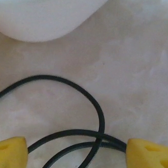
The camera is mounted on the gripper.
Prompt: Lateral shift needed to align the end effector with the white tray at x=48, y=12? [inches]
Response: Left by 0.5 inches.

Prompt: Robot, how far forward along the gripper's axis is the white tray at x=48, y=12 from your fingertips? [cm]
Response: 2.9 centimeters.

